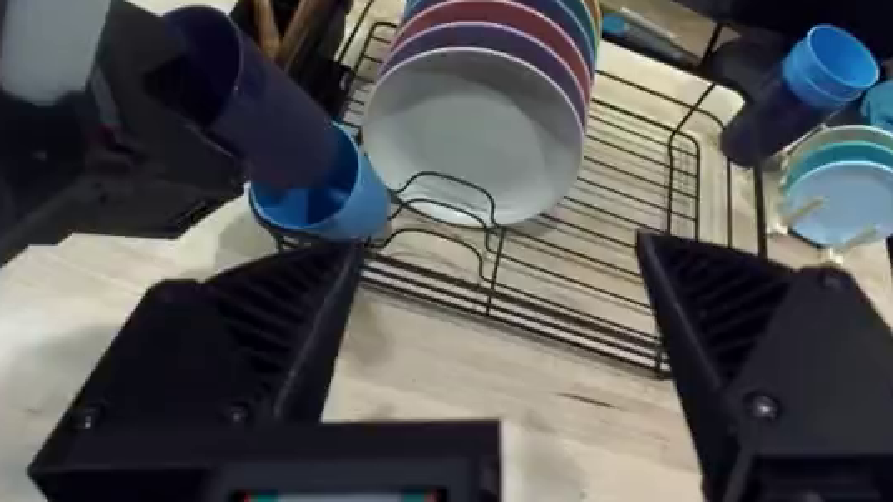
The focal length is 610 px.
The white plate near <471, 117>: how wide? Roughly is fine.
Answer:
170 mm
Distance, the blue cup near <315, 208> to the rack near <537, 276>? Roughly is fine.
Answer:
209 mm
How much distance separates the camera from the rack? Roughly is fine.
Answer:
534 mm
